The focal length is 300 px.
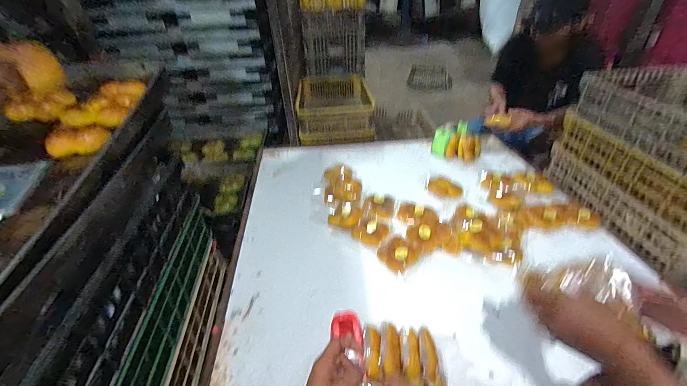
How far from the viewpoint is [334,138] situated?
161.7cm

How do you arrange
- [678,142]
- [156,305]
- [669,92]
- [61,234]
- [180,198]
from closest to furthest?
[61,234] → [156,305] → [180,198] → [678,142] → [669,92]

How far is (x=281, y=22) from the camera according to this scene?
1.531m

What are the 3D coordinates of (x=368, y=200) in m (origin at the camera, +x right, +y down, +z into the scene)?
(0.095, 0.027, 1.128)

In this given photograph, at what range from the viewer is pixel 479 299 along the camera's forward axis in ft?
2.632

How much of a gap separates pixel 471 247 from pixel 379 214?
0.327 meters

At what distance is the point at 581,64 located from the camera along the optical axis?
1294 mm

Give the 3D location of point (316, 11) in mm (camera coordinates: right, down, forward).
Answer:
(-171, -1159, 1900)

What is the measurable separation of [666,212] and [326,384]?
3.456ft

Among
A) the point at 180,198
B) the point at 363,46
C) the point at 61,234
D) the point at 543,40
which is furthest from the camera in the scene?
the point at 363,46

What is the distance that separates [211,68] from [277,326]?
1.462 metres

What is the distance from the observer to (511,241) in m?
0.910

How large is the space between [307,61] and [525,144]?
1456 millimetres

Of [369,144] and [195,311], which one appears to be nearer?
[195,311]

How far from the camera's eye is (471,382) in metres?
0.644

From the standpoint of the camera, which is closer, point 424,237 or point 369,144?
point 424,237

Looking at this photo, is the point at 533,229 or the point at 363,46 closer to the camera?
the point at 533,229

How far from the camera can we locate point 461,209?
101.6 cm

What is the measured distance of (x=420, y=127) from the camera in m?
2.279

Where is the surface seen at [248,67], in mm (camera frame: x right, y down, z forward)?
(-531, -701, 1661)

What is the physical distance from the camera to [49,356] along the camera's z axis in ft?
1.104

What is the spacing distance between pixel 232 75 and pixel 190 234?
4.150ft

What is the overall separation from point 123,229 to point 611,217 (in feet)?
4.441
